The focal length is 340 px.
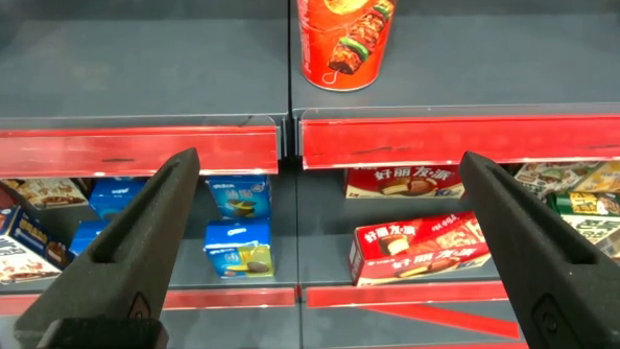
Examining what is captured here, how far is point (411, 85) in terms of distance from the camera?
11.62 inches

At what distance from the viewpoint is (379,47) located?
269mm

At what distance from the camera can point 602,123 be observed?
0.285 meters

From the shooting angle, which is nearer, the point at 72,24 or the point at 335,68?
the point at 335,68

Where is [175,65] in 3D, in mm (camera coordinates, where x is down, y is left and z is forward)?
(-97, 119, 299)

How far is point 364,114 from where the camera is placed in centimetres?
28.2

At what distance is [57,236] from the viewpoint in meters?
0.595

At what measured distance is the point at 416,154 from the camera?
29.4 cm

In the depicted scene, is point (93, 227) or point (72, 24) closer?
point (72, 24)

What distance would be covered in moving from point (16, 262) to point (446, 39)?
0.673 m

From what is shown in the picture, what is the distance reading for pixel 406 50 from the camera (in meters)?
0.320

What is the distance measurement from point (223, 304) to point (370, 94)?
1.561ft

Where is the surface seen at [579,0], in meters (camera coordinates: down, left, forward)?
(-0.190, -0.294, 0.368)

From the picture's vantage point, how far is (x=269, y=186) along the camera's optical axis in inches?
24.49

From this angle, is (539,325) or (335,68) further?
(335,68)

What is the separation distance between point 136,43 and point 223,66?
0.094 meters

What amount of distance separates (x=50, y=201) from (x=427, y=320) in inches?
32.79
